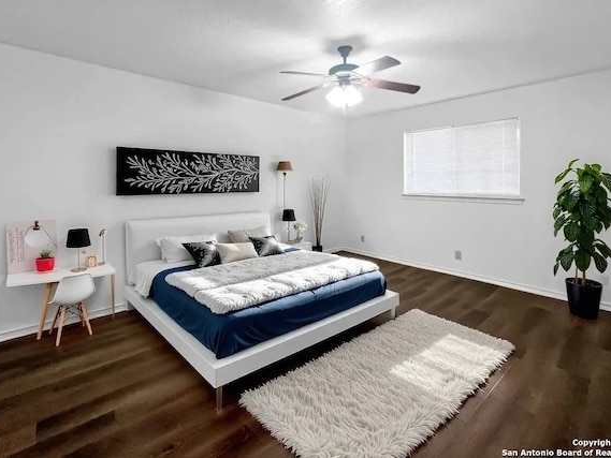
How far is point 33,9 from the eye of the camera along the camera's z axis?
2387 millimetres

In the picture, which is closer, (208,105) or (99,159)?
(99,159)

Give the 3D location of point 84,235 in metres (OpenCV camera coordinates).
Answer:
(-2.15, 0.06, 3.20)

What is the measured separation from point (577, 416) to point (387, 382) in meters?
1.14

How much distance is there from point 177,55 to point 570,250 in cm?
452

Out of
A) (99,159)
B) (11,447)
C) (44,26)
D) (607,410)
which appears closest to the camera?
(11,447)

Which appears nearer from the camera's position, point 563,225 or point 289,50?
point 289,50

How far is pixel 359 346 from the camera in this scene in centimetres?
293

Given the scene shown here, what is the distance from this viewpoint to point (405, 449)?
5.99 feet

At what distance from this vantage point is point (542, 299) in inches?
165

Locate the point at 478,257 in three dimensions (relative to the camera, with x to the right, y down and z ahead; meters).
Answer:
(2.50, 0.42, 4.96)

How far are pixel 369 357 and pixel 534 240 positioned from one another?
3.08 meters

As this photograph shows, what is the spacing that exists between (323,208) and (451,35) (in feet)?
12.3

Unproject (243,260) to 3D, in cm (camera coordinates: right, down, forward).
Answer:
(-70, 35, 376)

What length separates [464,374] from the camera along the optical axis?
2.53 meters

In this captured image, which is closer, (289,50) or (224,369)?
(224,369)

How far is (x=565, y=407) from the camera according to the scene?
2.22m

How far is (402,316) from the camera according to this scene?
3.60m

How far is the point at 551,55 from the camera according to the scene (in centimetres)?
331

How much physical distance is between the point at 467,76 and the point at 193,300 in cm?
383

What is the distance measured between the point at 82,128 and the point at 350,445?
3.74m

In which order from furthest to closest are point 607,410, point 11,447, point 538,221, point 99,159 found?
point 538,221 → point 99,159 → point 607,410 → point 11,447

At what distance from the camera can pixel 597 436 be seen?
198cm
